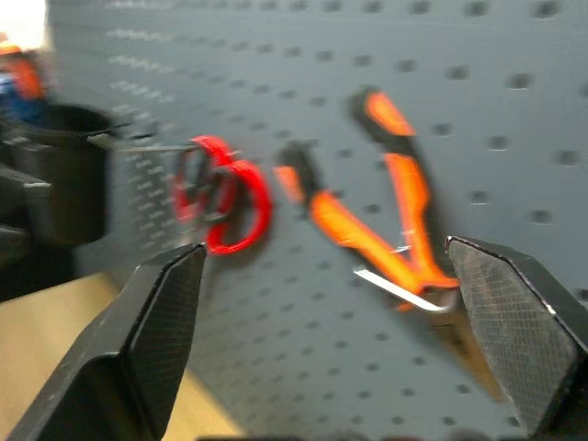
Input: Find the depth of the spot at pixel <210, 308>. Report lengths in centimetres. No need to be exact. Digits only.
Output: 37
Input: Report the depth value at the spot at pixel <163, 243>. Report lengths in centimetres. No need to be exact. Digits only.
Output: 40
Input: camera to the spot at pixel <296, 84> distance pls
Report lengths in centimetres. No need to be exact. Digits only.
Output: 24
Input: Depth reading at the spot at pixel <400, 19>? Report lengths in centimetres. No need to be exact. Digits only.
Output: 18
